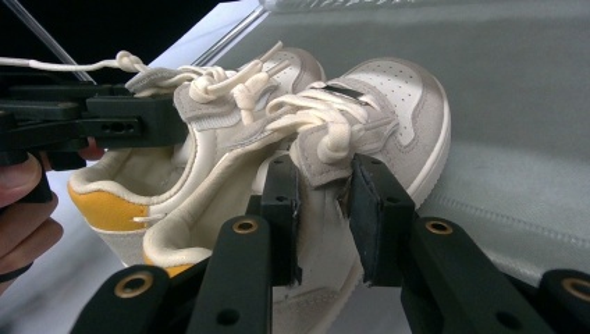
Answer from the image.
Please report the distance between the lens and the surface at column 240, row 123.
Estimated at 12.6 cm.

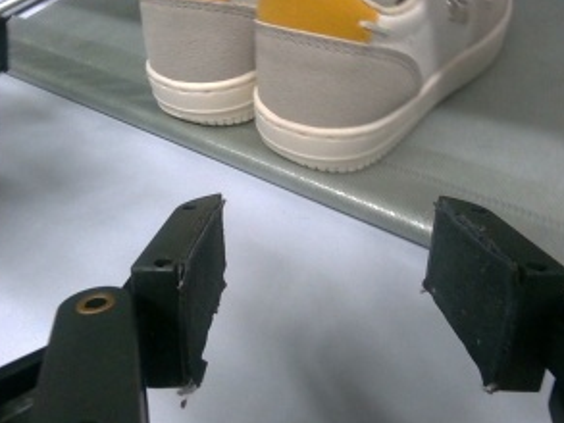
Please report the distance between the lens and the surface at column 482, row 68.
Estimated at 18.9 cm.

